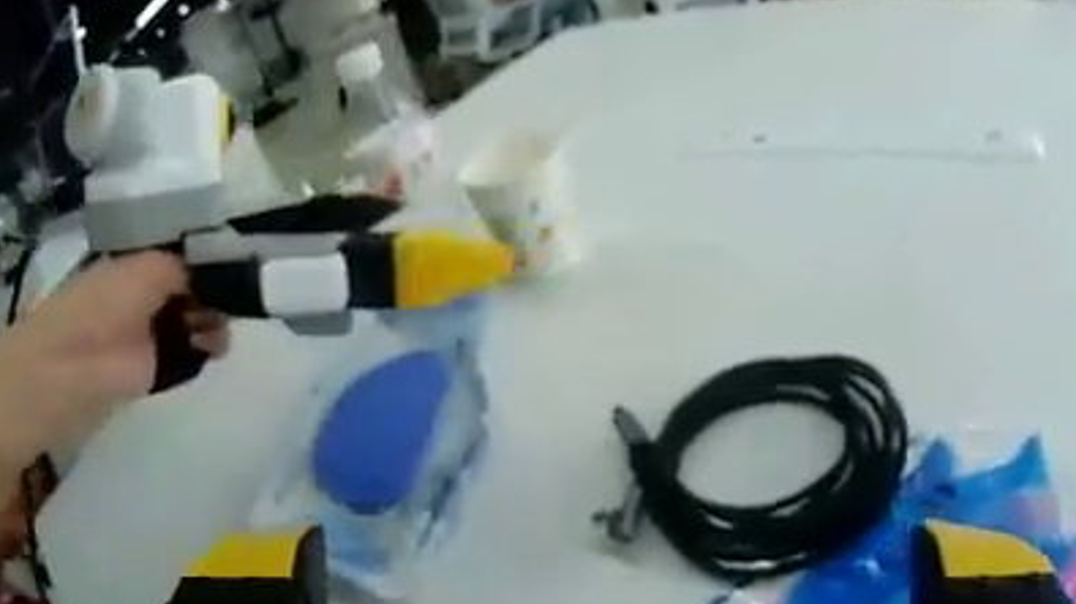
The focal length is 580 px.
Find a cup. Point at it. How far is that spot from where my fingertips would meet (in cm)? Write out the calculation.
Where the fingertips would meet: at (662, 518), depth ≈ 12.8 cm
Cup: at (513, 183), depth ≈ 33.0 cm
Forward = object depth - fingertip depth = 33.0 - 12.8 = 20.2 cm
Right of the fingertips ≈ -7.0 cm
Down from the fingertips ≈ -11.3 cm
Total distance = √(forward² + right² + down²) = √(20.2² + (-7.0)² + (-11.3)²) = 24.2 cm
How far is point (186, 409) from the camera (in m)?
0.368
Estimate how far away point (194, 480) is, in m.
0.299
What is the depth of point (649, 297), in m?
0.332
